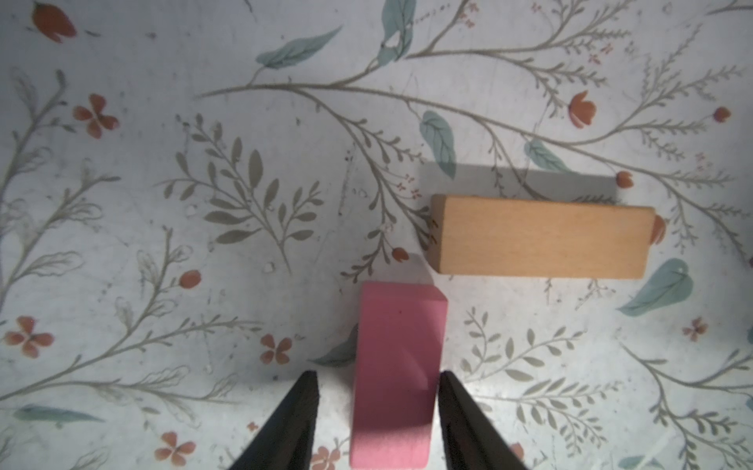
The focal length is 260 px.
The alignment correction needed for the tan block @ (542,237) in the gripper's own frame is 6 cm to the right and 5 cm up.
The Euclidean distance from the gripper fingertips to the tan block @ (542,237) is 7 cm.
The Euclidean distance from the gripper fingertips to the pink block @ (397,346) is 2 cm.
